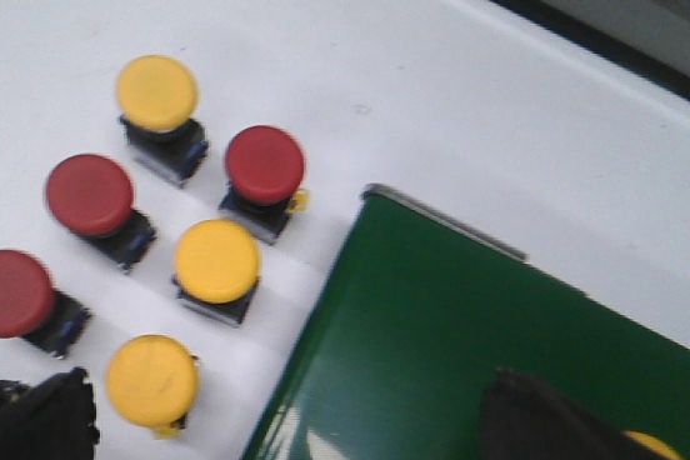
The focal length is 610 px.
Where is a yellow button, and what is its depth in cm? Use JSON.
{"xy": [158, 93], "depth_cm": 29.0}
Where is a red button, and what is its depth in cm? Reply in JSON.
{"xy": [5, 286], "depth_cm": 25.9}
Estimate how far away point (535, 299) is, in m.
0.289
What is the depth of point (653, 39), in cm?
39.6
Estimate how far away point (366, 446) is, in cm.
26.4
